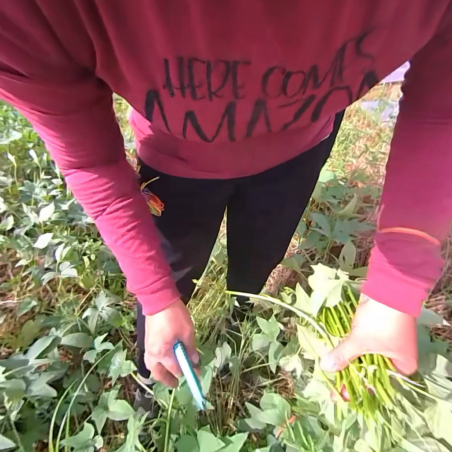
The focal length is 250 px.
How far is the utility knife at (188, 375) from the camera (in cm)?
34.4
